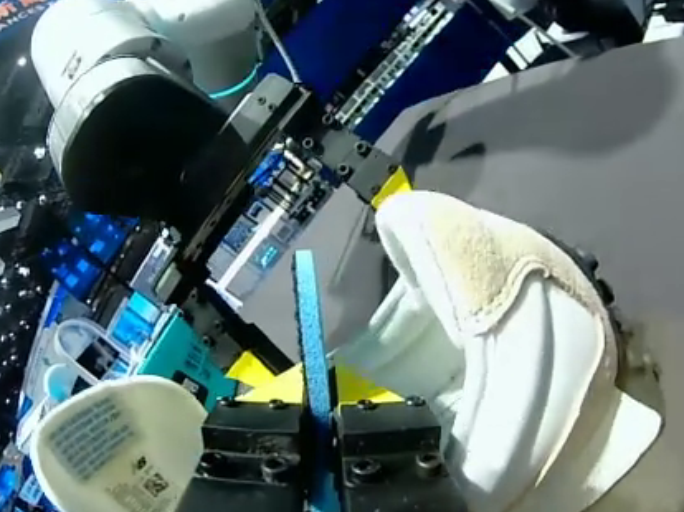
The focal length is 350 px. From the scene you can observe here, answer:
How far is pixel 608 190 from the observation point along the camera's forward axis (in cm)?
16.2

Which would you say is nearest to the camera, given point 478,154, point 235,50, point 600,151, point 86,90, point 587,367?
point 587,367

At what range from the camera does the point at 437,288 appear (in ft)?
0.28

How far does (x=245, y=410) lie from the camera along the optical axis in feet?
0.28

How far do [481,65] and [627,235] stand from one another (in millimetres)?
2374

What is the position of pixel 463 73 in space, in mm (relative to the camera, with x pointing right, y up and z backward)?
(819, 1209, -2009)

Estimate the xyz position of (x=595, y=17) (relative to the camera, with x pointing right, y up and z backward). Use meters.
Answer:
(0.923, 0.841, -0.779)

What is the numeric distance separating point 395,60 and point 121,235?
227.63 inches

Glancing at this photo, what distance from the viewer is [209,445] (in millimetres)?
74

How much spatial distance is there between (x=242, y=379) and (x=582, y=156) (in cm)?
25.7

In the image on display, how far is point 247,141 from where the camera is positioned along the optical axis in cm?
15.1

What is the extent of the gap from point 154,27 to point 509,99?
1.250 feet

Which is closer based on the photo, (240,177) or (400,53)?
(240,177)

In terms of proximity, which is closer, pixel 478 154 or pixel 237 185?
pixel 237 185

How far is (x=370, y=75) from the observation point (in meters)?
2.09

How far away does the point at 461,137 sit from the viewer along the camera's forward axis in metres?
0.41

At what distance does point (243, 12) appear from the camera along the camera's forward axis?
0.25 metres
